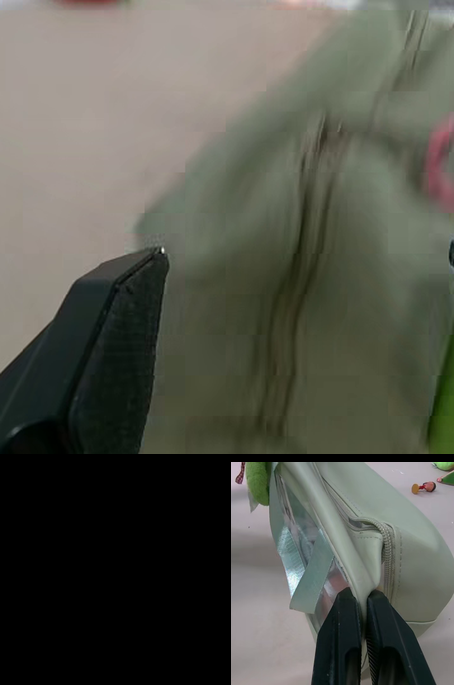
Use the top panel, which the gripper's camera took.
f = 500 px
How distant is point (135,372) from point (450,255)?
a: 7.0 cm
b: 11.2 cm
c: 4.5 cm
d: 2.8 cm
a: 7.0 cm
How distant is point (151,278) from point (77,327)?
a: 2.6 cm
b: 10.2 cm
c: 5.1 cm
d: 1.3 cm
a: 2.6 cm
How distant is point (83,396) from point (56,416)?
0.4 cm
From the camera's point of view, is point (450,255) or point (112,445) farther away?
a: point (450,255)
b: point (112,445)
a: point (450,255)
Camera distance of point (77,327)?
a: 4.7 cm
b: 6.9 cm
b: 6.9 cm
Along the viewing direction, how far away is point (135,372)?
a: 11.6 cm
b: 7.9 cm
b: 7.9 cm
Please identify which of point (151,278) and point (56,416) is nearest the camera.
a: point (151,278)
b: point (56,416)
b: point (56,416)
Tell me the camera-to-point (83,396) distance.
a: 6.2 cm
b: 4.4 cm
a: 6.2 cm
